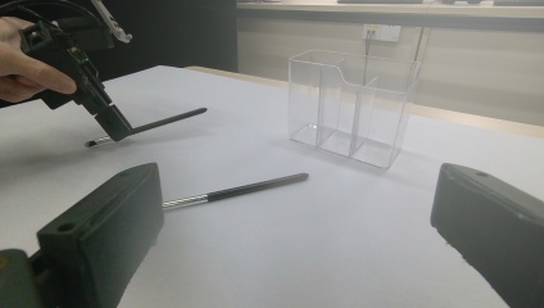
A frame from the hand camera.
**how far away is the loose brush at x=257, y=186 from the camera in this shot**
27.0 centimetres

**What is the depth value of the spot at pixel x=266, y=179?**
28.8 centimetres

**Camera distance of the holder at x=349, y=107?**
28.6 centimetres

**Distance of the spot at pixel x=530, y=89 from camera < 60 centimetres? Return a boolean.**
False

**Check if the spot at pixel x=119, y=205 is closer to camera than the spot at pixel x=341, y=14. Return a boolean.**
True

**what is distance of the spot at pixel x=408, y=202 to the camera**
25.2 centimetres

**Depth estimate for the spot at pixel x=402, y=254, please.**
20.4 centimetres

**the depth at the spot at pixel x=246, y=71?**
187.9 centimetres

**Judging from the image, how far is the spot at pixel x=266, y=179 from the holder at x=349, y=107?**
11.3 centimetres

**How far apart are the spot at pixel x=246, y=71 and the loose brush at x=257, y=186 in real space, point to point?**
171.8 centimetres

